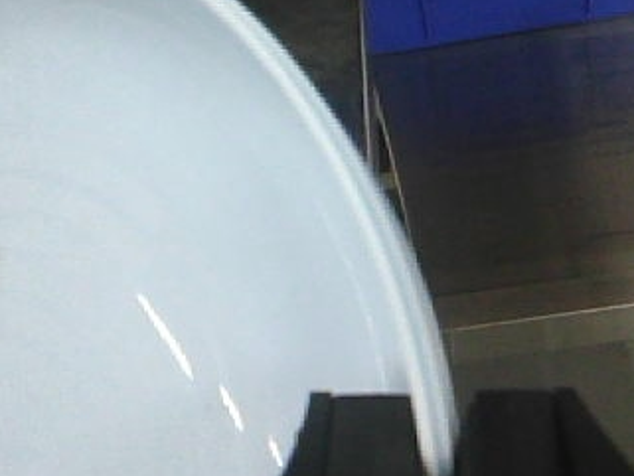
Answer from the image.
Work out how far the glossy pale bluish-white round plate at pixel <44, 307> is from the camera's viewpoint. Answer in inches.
6.8 in
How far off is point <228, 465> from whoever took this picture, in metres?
0.158 m
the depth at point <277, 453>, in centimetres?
15.2 cm
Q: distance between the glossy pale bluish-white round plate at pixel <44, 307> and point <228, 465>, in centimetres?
4.2 cm
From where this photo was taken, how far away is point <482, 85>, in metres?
1.112 m
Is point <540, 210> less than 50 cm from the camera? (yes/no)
no
